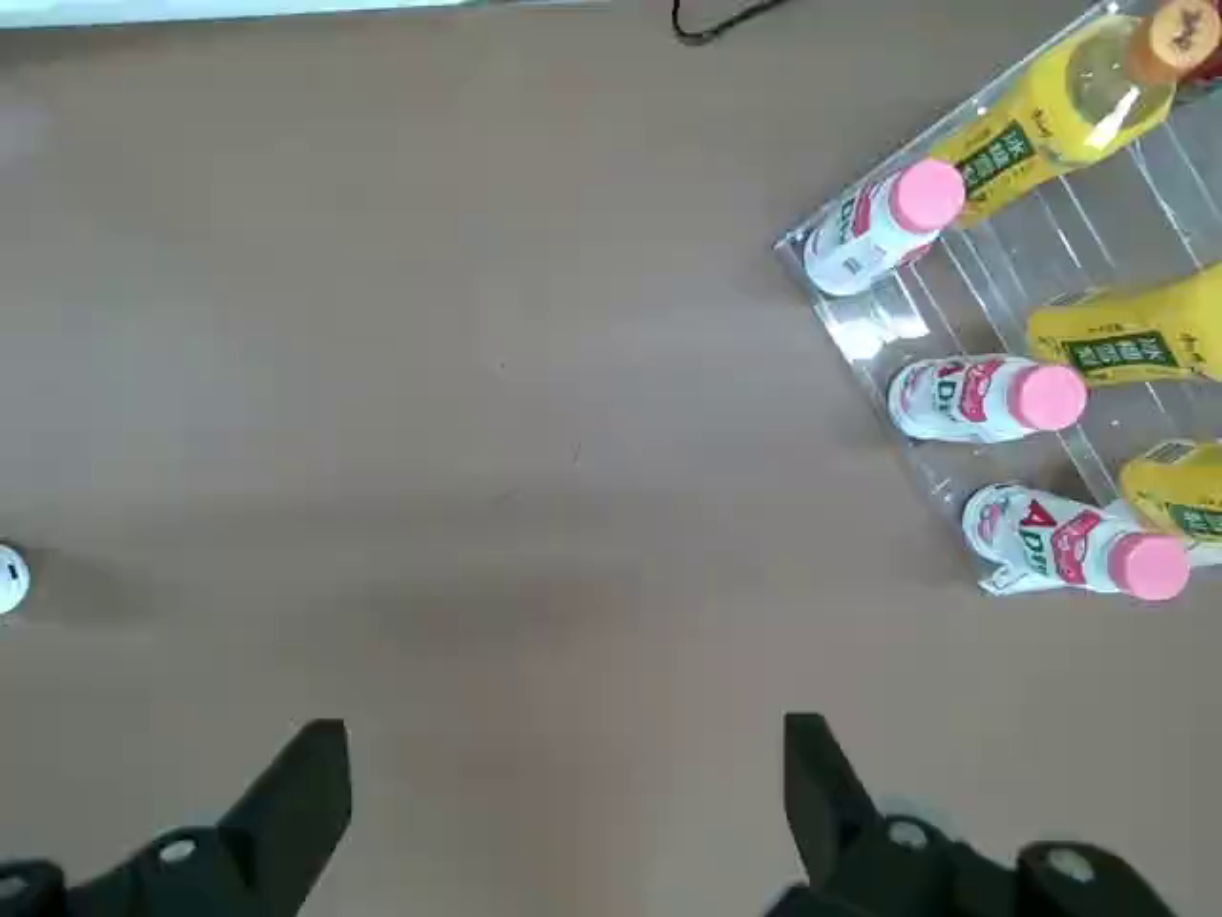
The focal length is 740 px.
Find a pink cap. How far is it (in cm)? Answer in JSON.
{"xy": [927, 191], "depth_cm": 41.6}
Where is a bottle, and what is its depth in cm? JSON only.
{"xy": [888, 220], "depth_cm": 44.0}
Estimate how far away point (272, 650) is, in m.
0.661
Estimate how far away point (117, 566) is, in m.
0.659
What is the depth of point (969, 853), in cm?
9.8
